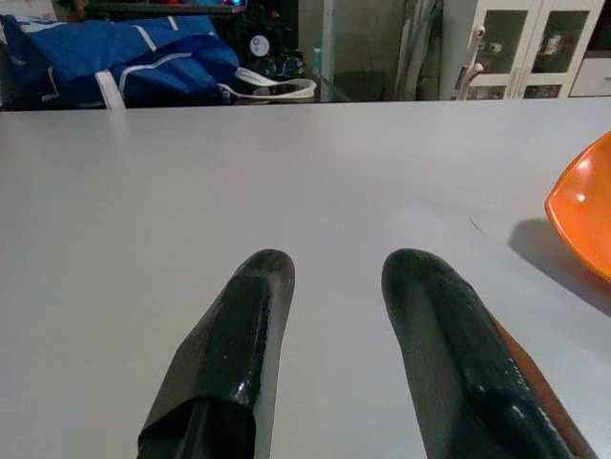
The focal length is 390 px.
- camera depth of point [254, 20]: 97cm.
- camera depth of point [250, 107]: 68cm.
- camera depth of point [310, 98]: 79cm.
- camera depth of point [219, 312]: 7cm.
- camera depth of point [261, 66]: 94cm.
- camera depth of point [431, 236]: 33cm.
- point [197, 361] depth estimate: 6cm.
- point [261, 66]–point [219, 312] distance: 96cm.
